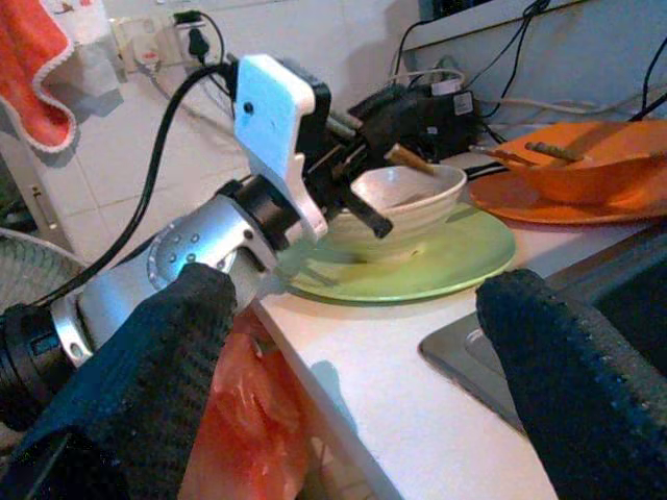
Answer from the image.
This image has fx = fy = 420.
I want to know how far the spot at (417, 49) is from the camera.
Answer: about 88.2 centimeters
I want to know how far the spot at (349, 125) is from the camera.
Answer: about 27.3 centimeters
I want to know how far the spot at (537, 35) is from the camera.
Answer: about 60.4 centimeters
I want to know how far the spot at (287, 449) is from the camera.
Answer: about 46.9 centimeters
I want to know how far the spot at (286, 350) is from the camera.
Answer: about 32.6 centimeters
I want to know how far the spot at (362, 336) is from the camera.
Answer: about 29.5 centimeters
Checking: how far is the spot at (287, 449) from the spot at (286, 350)?
Answer: about 20.7 centimeters
How much distance lies between the spot at (417, 49) and the spot at (240, 456), point to point?
Answer: about 82.2 centimeters
